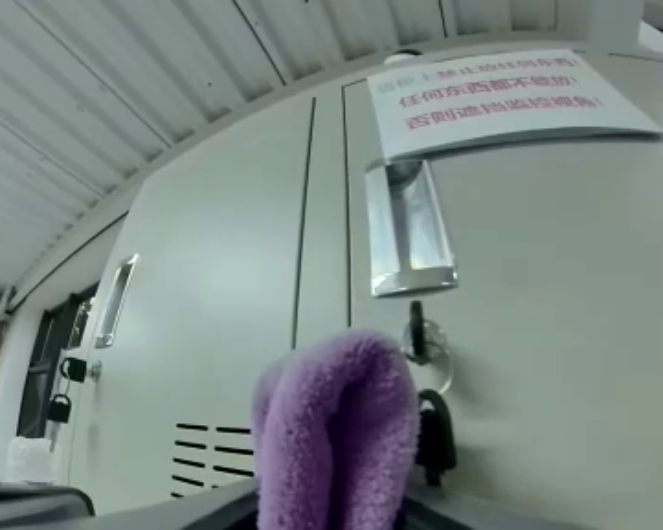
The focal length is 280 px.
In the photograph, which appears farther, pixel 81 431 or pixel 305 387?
pixel 81 431

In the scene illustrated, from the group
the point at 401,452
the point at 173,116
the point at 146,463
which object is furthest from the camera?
the point at 173,116

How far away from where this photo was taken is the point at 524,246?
0.127 meters

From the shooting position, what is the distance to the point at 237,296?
178 mm

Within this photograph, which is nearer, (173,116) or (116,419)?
(116,419)

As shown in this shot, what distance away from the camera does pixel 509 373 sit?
0.326 feet

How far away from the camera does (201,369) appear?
15.8 cm

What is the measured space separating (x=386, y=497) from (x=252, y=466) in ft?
0.310

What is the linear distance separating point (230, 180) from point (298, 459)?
0.859 ft

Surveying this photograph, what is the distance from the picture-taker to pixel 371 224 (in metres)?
0.168

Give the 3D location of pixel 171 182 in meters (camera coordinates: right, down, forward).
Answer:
(-0.200, -0.113, 0.333)

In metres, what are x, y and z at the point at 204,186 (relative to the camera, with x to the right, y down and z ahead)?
(-0.131, -0.087, 0.283)

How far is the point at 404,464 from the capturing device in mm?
53

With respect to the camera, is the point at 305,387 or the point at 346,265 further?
the point at 346,265

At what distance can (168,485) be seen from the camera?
121 mm

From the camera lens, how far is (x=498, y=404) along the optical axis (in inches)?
3.70

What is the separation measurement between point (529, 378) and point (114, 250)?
0.438 m

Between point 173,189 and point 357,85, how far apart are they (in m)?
0.236

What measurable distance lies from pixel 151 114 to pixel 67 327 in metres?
2.171

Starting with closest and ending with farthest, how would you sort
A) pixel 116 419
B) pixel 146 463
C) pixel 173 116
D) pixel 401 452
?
1. pixel 401 452
2. pixel 146 463
3. pixel 116 419
4. pixel 173 116

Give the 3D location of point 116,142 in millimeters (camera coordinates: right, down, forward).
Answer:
(-1195, -771, 1358)

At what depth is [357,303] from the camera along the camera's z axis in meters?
0.143

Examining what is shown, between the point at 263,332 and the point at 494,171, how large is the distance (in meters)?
0.169
